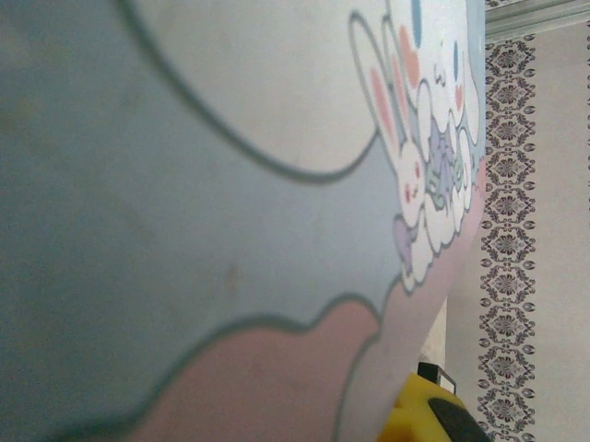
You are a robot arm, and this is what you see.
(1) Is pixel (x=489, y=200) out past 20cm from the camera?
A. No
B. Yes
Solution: B. Yes
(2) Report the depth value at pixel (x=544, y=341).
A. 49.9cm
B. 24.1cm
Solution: A. 49.9cm
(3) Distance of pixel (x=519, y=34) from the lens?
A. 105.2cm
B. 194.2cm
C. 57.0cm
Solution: C. 57.0cm
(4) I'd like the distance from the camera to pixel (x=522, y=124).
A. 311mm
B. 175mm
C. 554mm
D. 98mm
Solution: C. 554mm
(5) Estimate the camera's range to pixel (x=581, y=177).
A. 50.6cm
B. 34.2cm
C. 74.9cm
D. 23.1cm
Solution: A. 50.6cm
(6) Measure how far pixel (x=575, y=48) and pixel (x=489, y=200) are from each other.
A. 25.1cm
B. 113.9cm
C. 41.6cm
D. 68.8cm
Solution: A. 25.1cm
